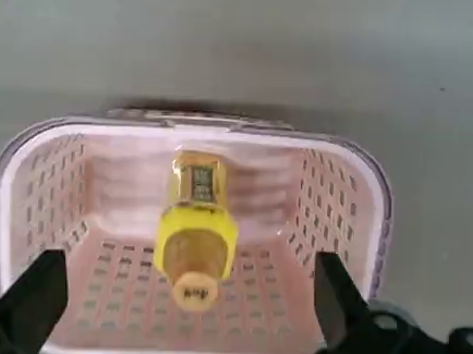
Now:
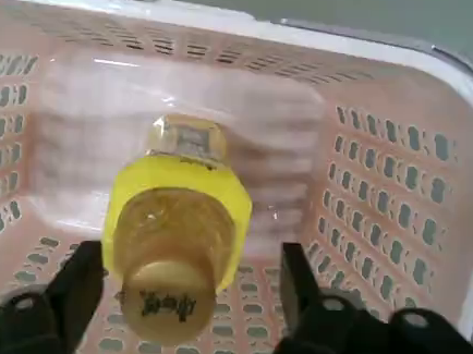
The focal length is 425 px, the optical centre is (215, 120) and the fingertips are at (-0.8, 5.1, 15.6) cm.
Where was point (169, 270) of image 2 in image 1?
[194, 276]
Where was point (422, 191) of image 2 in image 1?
[346, 207]
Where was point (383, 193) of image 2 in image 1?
[329, 205]
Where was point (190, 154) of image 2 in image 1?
[200, 200]
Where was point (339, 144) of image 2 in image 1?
[305, 165]
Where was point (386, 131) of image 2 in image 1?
[328, 165]
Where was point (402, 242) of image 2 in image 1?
[339, 239]
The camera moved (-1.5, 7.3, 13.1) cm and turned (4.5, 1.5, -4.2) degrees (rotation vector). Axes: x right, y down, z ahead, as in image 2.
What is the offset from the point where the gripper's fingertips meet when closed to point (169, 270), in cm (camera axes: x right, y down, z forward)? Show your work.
Same point in image 1: (194, 276)
Lens distortion: small
With the camera's turn undone = (194, 276) rotated by (-4.5, -1.5, 4.2) degrees = (169, 313)
Parallax in y = 313 - 270 = 43 px
Pixels from centre = 313 - 120 = 193 px
Depth = (focal length * move down - pixels from centre * move ahead) / parallax = (425 * 7.3 - 193 * 13.1) / 43 = (3102.5 - 2528.3) / 43 = 574.2 / 43 = 13.4 cm
Right of the camera = (x - centre x) * depth / focal length = (169 - 215) * 13.4 / 425 = -1.5 cm
Down from the camera = (y - centre y) * depth / focal length = (270 - 120) * 13.4 / 425 = 4.7 cm
From the fingertips = (right, down, depth) - fingertips = (-1.5, 4.7, 13.4) - (-0.8, 5.1, 15.6) = (-0.7, -0.4, -2.2) cm
Between the fingers? yes
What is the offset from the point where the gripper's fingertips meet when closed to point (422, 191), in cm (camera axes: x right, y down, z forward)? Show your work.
Same point in image 1: (346, 207)
Lens distortion: small
With the camera's turn undone = (346, 207) rotated by (-4.5, -1.5, 4.2) degrees = (328, 251)
Parallax in x = 328 - 422 = -94 px
Pixels from centre = 328 - 215 = 113 px
Depth = (focal length * move right - pixels from centre * move ahead) / parallax = (425 * (-1.5) - 113 * 13.1) / (-94) = (-637.5 - 1480.3) / (-94) = -2117.8 / (-94) = 22.5 cm
Right of the camera = (x - centre x) * depth / focal length = (422 - 215) * 22.5 / 425 = 11.0 cm
Down from the camera = (y - centre y) * depth / focal length = (191 - 120) * 22.5 / 425 = 3.8 cm
From the fingertips = (right, down, depth) - fingertips = (11.0, 3.8, 22.5) - (-0.8, 5.1, 15.6) = (11.8, -1.3, 6.9) cm
Between the fingers? no
